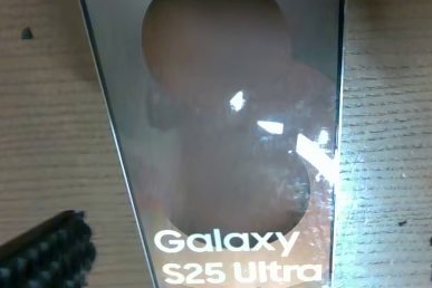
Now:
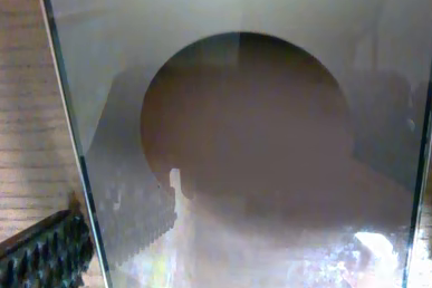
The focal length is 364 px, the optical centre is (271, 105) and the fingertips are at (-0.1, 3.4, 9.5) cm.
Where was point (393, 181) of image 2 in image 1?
[321, 74]
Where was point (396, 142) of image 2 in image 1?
[322, 47]
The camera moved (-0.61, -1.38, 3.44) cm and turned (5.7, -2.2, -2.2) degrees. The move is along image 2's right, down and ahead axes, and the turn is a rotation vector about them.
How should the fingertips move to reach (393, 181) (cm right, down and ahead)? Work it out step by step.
Same point in image 1: (321, 74)
Lens distortion: small
Without the rotation = (321, 74) rotated by (-5.7, 2.2, 2.2) degrees = (336, 112)
Disparity in y = 112 - 181 = -69 px
Pixels from centre = 112 - 105 = 7 px
Depth = (focal length * move down - pixels from centre * move ahead) / disparity = (364 * (-1.38) - 7 * 3.44) / (-69) = (-502.32 - 24.08) / (-69) = -526.4 / (-69) = 7.6 cm
Right of the camera = (x - centre x) * depth / focal length = (393 - 271) * 7.6 / 364 = 2.5 cm
Down from the camera = (y - centre y) * depth / focal length = (181 - 105) * 7.6 / 364 = 1.6 cm
Offset = (right, down, depth) - fingertips = (2.5, 1.6, 7.6) - (-0.1, 3.4, 9.5) = (2.6, -1.8, -1.9) cm
Is that point where the fingertips would close? no
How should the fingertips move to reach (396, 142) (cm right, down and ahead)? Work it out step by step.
Same point in image 1: (322, 47)
Lens distortion: small
Without the rotation = (322, 47) rotated by (-5.7, 2.2, 2.2) degrees = (337, 86)
Disparity in x = 337 - 396 = -59 px
Pixels from centre = 337 - 271 = 66 px
Depth = (focal length * move right - pixels from centre * move ahead) / disparity = (364 * (-0.61) - 66 * 3.44) / (-59) = (-222.04 - 227.04) / (-59) = -449.08 / (-59) = 7.6 cm
Right of the camera = (x - centre x) * depth / focal length = (396 - 271) * 7.6 / 364 = 2.6 cm
Down from the camera = (y - centre y) * depth / focal length = (142 - 105) * 7.6 / 364 = 0.8 cm
Offset = (right, down, depth) - fingertips = (2.6, 0.8, 7.6) - (-0.1, 3.4, 9.5) = (2.7, -2.6, -1.9) cm
Is that point where the fingertips would close? no
